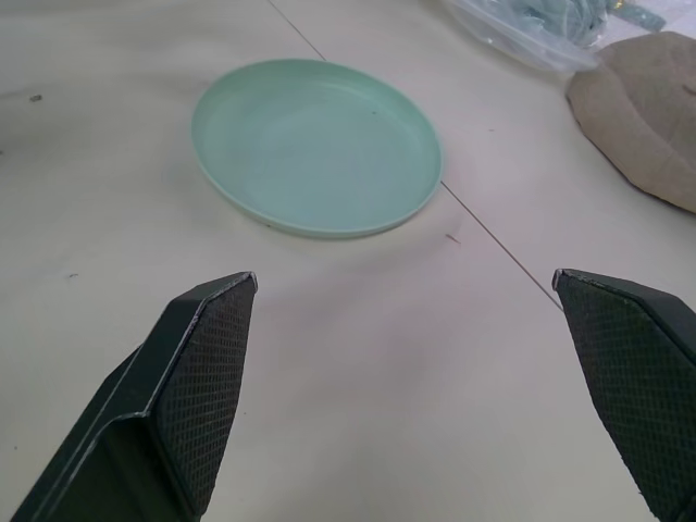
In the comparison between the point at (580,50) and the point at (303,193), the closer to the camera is the point at (303,193).
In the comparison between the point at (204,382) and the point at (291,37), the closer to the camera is the point at (204,382).
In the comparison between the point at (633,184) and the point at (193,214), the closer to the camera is the point at (193,214).
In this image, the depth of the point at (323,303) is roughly 10.5 in.
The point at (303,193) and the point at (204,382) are 10.1 in apart.
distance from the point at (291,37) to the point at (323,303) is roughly 12.9 in
